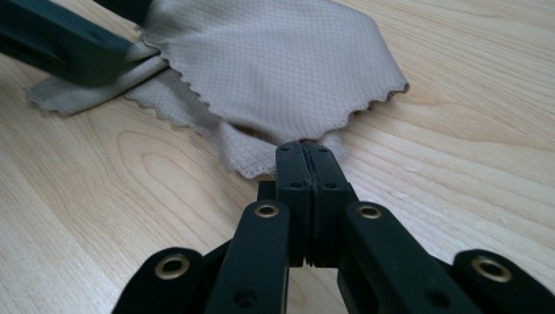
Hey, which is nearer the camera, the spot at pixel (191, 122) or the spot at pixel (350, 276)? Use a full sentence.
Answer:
Of the spot at pixel (191, 122) and the spot at pixel (350, 276), nearest the camera position is the spot at pixel (350, 276).
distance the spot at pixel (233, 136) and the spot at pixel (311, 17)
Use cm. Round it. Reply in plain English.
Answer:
Straight-line distance, the spot at pixel (233, 136) to the spot at pixel (311, 17): 9 centimetres.
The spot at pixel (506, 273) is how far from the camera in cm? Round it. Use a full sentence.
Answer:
As far as I can tell, the spot at pixel (506, 273) is 5 centimetres from the camera.
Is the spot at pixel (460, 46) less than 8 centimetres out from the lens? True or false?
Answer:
False
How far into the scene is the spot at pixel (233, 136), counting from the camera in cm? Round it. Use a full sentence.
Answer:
From the viewpoint of this photo, the spot at pixel (233, 136) is 11 centimetres away.
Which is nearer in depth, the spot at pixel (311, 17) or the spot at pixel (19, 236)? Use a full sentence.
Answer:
Of the two, the spot at pixel (311, 17) and the spot at pixel (19, 236), the one nearest the camera is the spot at pixel (19, 236).
